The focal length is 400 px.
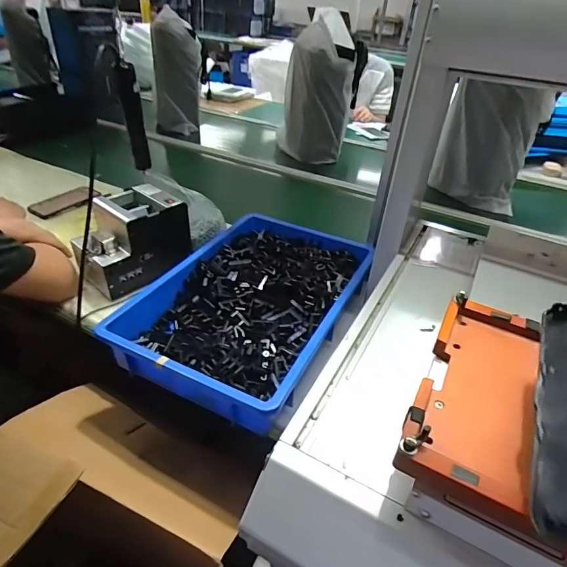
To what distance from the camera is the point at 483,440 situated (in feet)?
1.050

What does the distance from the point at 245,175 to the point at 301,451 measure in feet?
4.544

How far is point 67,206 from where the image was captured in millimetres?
1089

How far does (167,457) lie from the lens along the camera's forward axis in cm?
62.0

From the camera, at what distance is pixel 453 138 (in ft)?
3.884

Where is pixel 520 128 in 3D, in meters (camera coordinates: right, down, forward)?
(0.631, -0.412, 1.079)

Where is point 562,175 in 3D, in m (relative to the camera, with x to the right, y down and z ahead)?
(0.954, -0.370, 1.385)

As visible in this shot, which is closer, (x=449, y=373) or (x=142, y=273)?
(x=449, y=373)

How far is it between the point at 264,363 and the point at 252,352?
23 millimetres

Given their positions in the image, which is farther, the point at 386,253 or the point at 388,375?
the point at 386,253

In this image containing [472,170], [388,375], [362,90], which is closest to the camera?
[388,375]

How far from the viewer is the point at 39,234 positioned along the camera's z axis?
2.793 ft

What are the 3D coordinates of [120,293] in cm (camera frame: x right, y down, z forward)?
(-30.6, 1.9, 75.8)

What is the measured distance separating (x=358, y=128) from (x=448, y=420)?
1.631 m

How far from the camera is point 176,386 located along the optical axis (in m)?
0.591

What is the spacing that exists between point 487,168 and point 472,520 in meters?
1.060

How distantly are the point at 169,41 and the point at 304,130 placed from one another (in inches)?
22.44

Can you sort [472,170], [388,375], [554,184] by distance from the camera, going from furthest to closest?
[554,184] > [472,170] > [388,375]

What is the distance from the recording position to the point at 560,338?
32.8 cm

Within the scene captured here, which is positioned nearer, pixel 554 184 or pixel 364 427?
pixel 364 427

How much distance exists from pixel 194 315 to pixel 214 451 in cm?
21.5

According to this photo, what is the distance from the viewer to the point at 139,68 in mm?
2128

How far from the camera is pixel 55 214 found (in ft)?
3.434
